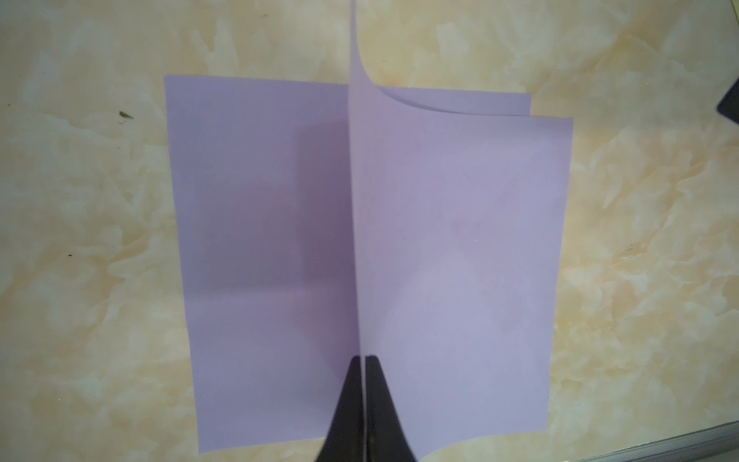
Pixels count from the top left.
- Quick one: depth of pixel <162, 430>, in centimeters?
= 15.1
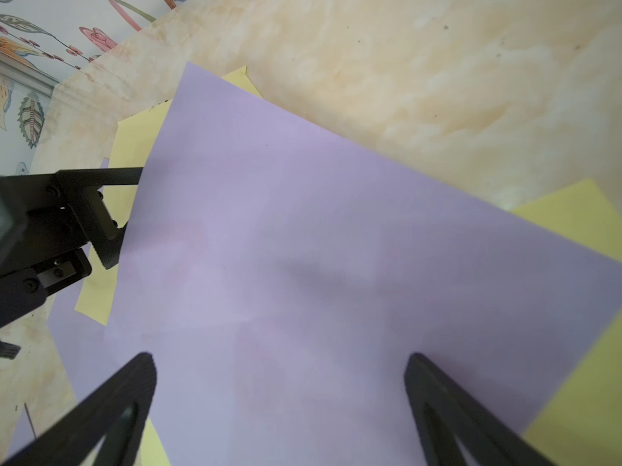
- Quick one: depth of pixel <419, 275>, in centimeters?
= 10.4
